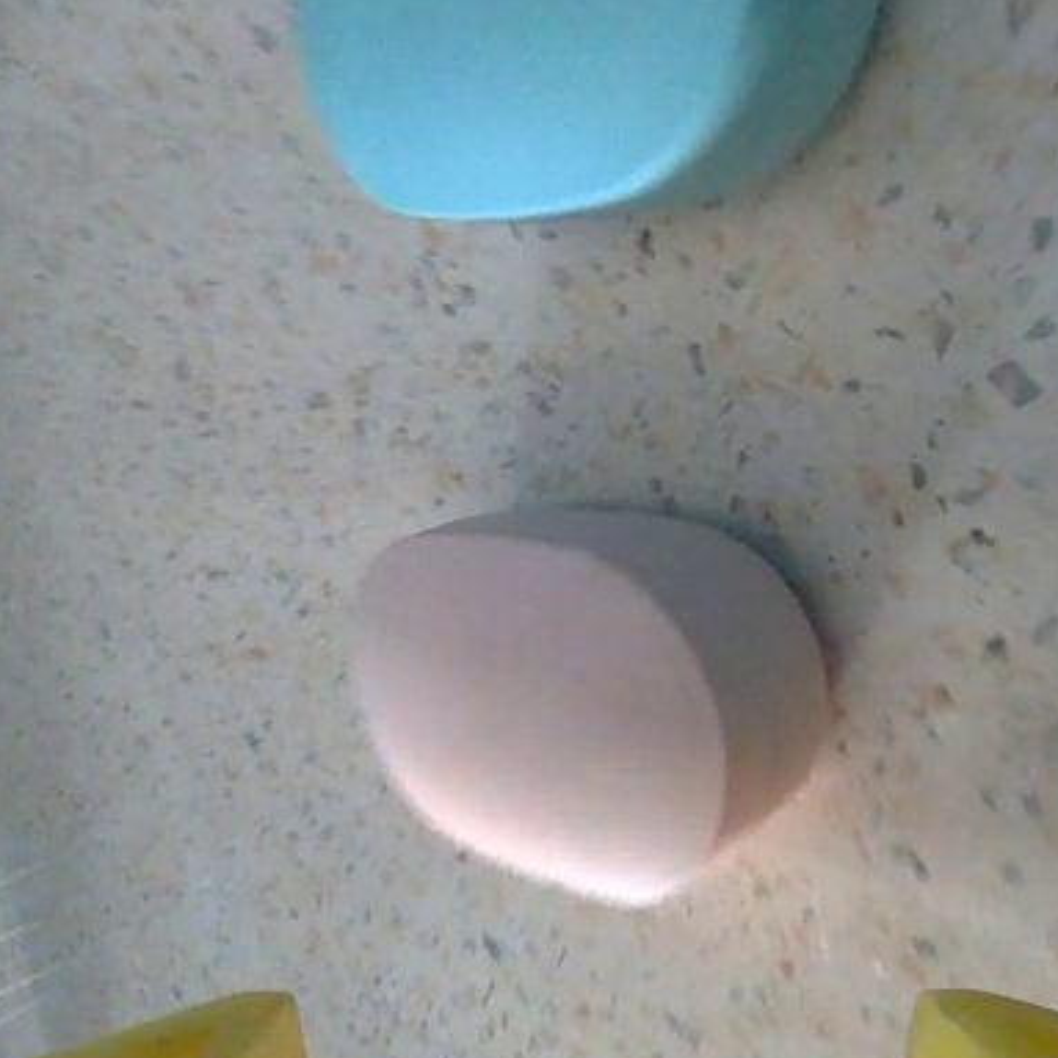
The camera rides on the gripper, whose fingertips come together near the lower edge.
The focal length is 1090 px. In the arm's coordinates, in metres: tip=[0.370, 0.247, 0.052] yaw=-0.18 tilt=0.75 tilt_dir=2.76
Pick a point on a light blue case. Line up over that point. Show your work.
Light blue case: pixel (479, 95)
Where the gripper would land: (860, 859)
Offset right in the image ≈ -0.028 m
Offset up in the image ≈ 0.078 m
Image right, in the arm's axes = (cos(yaw), sin(yaw)) = (cos(-0.18), sin(-0.18)) = (0.984, -0.179)
Image up, in the arm's axes = (-sin(yaw), cos(yaw)) = (0.179, 0.984)
Move = offset right × image right + offset up × image up = -0.028 × (0.984, -0.179) + 0.078 × (0.179, 0.984) = (-0.014, 0.082) m
Target = tip + move = (0.370, 0.247) + (-0.014, 0.082) = (0.356, 0.329) m
Length of the move = √((-0.014)² + 0.082²) = 0.083 m
Lined up already (within 0.02 m)? 0.083 ≥ 0.02, so no
